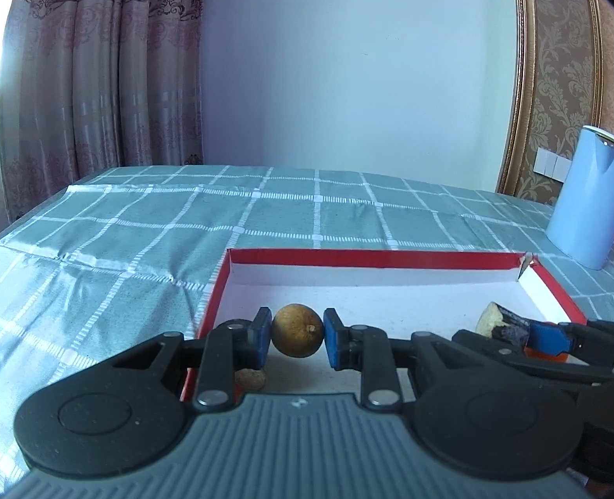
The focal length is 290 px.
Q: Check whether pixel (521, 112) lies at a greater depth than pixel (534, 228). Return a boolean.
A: True
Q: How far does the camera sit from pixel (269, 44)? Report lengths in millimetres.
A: 910 millimeters.
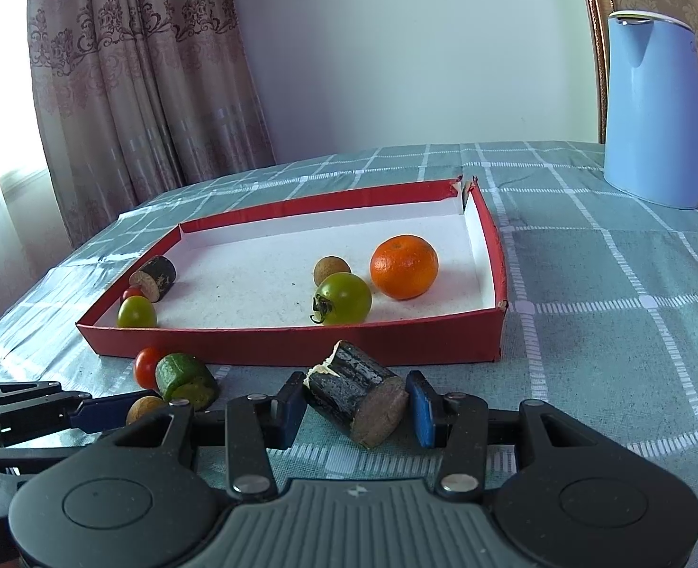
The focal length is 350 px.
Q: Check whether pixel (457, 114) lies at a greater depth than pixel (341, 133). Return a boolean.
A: False
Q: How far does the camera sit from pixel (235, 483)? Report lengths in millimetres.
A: 55 millimeters.
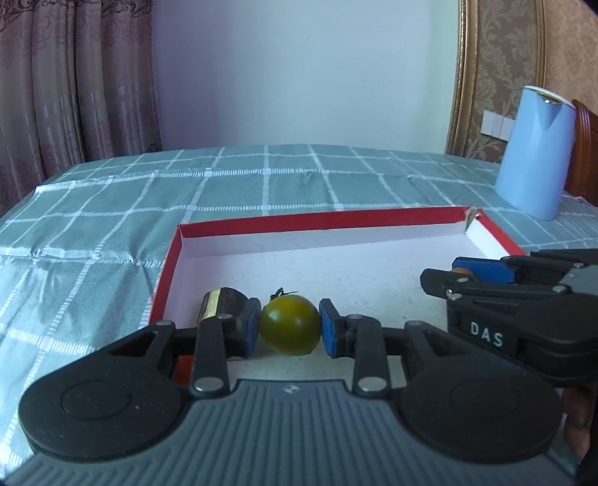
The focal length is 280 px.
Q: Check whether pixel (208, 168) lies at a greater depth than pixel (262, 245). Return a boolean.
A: True
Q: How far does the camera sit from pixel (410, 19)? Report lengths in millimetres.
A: 718 millimeters.
